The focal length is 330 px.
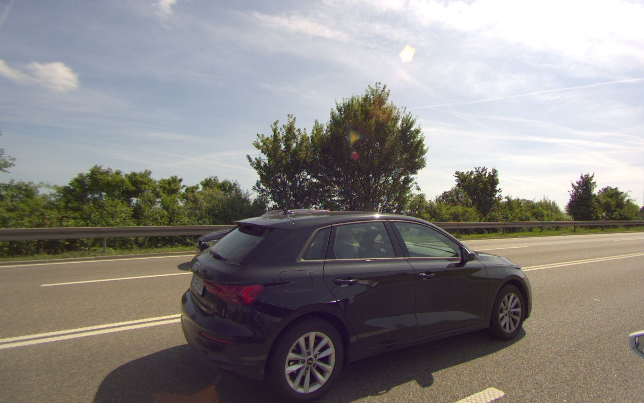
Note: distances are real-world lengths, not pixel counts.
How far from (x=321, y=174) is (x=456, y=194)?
10123mm

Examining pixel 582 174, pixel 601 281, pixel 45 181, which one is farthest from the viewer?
pixel 582 174

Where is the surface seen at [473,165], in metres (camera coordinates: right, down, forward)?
(11.15, -2.73, 24.66)

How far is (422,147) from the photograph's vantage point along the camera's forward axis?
20240mm

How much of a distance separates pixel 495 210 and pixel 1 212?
25780mm

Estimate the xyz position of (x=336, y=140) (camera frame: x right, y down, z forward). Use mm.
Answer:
(634, -3155, 17076)

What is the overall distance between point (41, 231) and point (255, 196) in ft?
30.4

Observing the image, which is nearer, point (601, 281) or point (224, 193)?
point (601, 281)

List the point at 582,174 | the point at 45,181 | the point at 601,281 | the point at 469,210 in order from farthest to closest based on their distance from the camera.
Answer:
the point at 582,174, the point at 469,210, the point at 45,181, the point at 601,281

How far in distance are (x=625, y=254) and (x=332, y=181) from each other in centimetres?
1380

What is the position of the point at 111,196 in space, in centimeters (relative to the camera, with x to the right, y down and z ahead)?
(-836, -26, 1295)

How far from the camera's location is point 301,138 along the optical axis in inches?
626

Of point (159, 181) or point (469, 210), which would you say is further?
point (469, 210)

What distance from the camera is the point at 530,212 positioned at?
84.2 ft

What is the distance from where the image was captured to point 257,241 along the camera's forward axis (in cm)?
268

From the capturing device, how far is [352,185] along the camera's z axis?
17.5m

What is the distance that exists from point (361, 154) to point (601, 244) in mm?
11398

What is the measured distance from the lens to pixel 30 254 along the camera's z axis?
9046 mm

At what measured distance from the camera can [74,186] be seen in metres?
12.5

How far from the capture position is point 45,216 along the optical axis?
11.4m

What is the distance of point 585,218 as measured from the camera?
29611 millimetres

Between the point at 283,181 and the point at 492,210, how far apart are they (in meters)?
15.6

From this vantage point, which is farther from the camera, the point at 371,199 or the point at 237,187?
the point at 371,199
